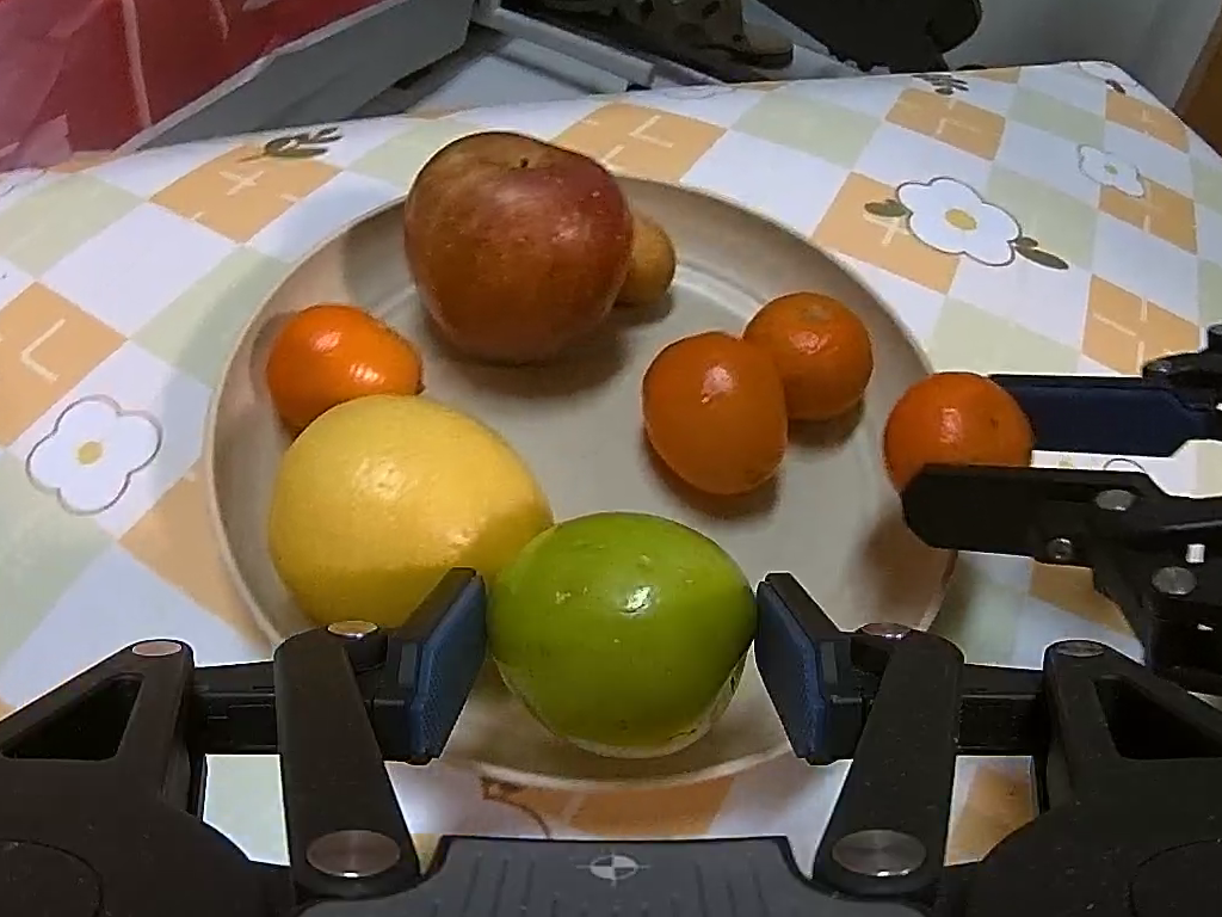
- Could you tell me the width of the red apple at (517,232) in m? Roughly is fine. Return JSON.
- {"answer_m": 0.06}
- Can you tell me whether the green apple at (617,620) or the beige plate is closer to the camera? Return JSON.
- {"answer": "green apple"}
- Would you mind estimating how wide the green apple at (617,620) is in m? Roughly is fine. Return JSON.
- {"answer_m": 0.04}
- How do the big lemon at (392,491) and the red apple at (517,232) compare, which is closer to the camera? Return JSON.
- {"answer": "big lemon"}
